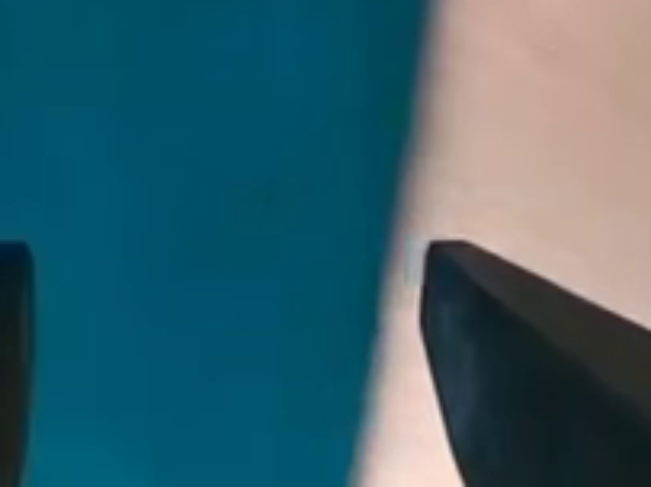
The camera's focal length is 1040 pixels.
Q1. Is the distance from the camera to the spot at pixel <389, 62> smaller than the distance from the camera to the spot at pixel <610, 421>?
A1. no

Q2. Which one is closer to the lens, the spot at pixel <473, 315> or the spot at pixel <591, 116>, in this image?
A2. the spot at pixel <473, 315>

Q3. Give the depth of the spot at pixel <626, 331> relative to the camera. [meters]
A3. 0.091 m

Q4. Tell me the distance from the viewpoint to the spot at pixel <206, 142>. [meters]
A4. 0.146 m

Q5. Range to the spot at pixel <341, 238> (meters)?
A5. 0.144 m

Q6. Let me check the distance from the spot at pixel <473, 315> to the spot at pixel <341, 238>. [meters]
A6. 0.047 m

